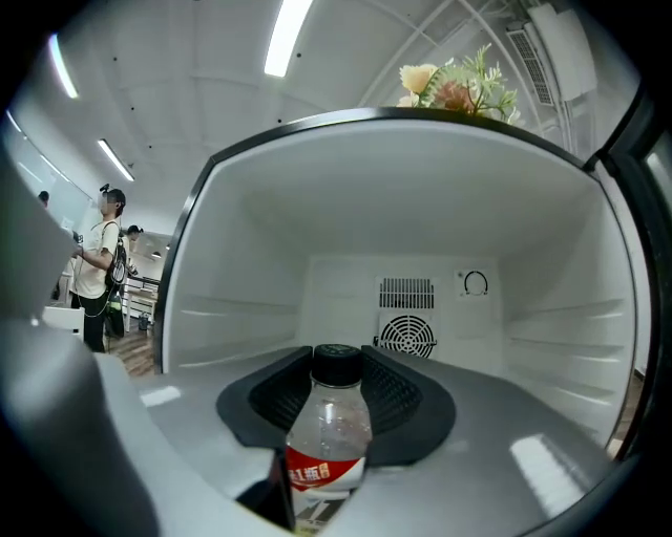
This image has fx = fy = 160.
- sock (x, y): no sock in this image
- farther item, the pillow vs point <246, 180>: not visible
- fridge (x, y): <452, 210>
